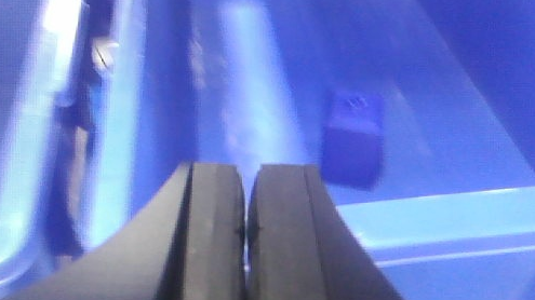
What's the minimum gripper opening that fits around the small blue cube? Give it in mm.
44

Please tell me the depth of the small blue cube as seen from the camera. Give it in mm.
412

